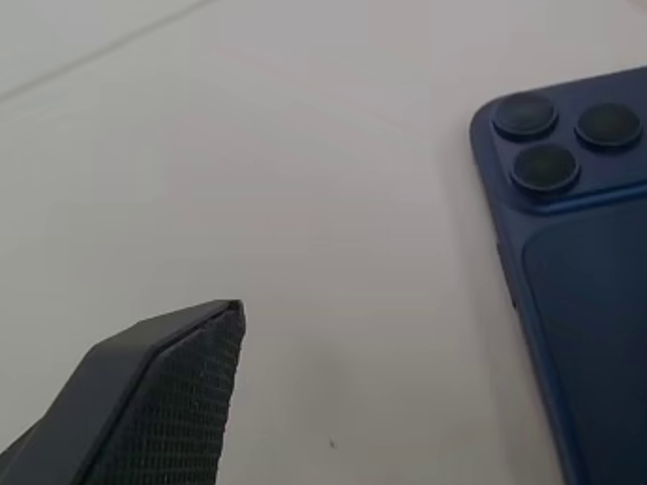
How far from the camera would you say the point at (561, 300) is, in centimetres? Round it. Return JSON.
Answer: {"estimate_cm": 14}
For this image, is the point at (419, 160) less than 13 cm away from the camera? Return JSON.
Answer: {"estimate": false}
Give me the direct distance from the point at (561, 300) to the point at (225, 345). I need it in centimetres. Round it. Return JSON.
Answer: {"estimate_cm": 7}
